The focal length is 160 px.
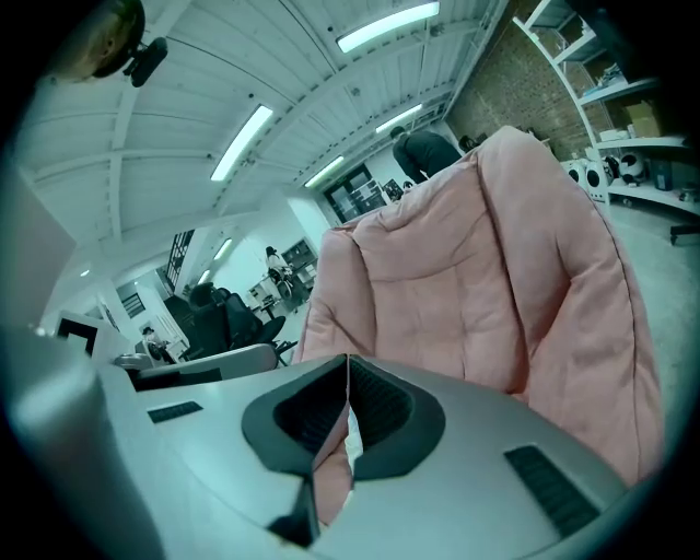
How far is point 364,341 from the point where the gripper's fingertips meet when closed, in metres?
0.351

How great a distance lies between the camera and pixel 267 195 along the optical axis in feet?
11.589

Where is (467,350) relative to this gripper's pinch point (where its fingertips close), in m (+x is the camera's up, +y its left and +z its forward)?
(-0.102, -0.249, 0.178)

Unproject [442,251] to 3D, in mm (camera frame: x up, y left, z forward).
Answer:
(55, -200, 333)

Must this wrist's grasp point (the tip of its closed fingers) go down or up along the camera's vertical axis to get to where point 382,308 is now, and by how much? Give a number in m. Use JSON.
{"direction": "down", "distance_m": 0.037}

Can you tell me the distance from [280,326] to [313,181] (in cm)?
368.4

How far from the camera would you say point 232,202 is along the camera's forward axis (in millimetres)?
2999

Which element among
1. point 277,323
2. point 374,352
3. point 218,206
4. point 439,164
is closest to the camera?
point 374,352

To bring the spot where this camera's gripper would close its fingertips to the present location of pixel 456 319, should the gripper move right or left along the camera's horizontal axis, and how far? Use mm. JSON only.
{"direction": "right", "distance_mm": 236}

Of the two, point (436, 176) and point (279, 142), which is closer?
point (436, 176)

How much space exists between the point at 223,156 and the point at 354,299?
2.374 meters

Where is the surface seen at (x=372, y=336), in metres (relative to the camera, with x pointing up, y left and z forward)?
(-0.166, -0.059, 0.438)

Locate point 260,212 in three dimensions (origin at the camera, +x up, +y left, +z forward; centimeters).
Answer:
(158.6, 225.2, 368.4)

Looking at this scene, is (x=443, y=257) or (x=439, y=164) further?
(x=439, y=164)

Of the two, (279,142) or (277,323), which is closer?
(277,323)

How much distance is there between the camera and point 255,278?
4209 mm

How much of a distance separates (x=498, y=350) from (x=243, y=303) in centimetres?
226.4

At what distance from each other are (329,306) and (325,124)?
141.88 inches

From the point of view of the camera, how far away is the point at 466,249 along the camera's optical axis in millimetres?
300

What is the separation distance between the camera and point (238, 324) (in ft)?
5.286

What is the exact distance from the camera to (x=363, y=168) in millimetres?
4182

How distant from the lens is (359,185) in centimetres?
433.6

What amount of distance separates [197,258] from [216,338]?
4.572 metres

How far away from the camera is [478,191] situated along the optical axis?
272 millimetres

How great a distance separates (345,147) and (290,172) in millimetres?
1458

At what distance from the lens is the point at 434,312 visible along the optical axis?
0.354 m

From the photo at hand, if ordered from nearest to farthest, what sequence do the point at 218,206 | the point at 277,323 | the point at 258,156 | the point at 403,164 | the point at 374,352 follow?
the point at 374,352, the point at 403,164, the point at 277,323, the point at 258,156, the point at 218,206
